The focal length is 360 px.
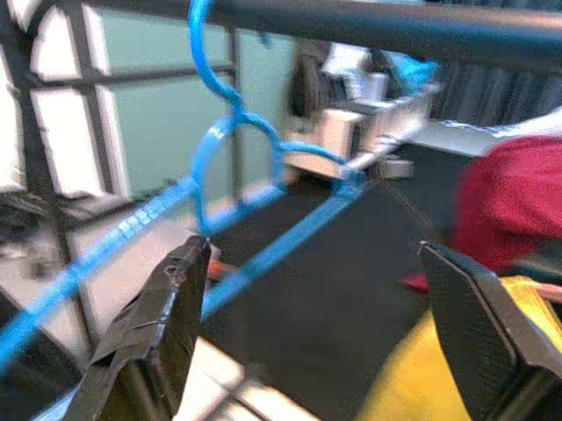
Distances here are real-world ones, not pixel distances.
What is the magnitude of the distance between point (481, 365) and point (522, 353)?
12 millimetres

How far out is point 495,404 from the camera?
0.07 m

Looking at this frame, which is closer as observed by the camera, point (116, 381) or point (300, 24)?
point (116, 381)

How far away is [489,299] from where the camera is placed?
7.5cm

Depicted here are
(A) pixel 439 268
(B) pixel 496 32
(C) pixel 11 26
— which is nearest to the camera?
(A) pixel 439 268

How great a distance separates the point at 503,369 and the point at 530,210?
1009 mm

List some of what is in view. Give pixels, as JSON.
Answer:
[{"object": "blue hanger", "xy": [263, 228]}]

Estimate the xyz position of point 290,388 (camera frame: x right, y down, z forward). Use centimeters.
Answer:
(1.4, 48.2, 90.2)

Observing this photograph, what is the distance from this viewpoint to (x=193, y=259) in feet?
0.30

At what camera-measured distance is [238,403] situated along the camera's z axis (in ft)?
2.75

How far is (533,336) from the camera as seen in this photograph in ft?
0.21

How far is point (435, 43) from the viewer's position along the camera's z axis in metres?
0.16

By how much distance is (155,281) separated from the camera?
8.1 cm

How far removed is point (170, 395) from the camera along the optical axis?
0.240 feet

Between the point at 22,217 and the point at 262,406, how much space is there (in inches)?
29.33

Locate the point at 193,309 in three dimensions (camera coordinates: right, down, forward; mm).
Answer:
(-23, 26, 87)

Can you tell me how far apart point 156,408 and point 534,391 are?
0.07 m

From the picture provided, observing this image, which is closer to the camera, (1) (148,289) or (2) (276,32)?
(1) (148,289)
